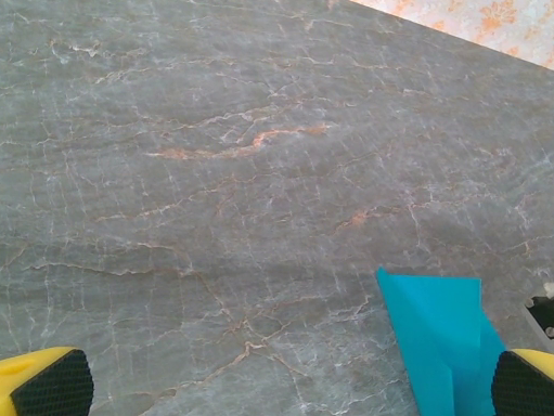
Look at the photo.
Looking at the surface at (250, 138) and the surface at (298, 333), what sits nearer the lens is the surface at (298, 333).
The camera is separated from the surface at (64, 308) by 26 cm.
Looking through the camera, the surface at (166, 346) is about 27 cm away.
A straight line from the surface at (298, 333) to the surface at (64, 308) would be 15 cm long.
From the surface at (166, 346) to the surface at (324, 332) it is 11 cm.
From the lens, the surface at (11, 316) is about 25 cm away.
From the look of it, the surface at (324, 332) is 31 cm from the camera.
From the look of it, the surface at (442, 328) is 34 cm from the camera.
